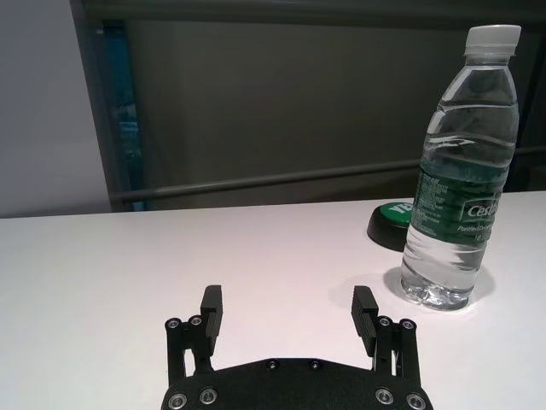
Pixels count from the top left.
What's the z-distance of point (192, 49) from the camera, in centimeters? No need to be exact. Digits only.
81

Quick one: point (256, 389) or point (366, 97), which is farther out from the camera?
point (366, 97)

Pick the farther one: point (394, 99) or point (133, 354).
point (394, 99)

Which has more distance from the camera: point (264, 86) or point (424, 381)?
point (264, 86)

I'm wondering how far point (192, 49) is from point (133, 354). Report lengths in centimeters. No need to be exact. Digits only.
75

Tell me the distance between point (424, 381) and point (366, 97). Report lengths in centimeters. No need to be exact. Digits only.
88

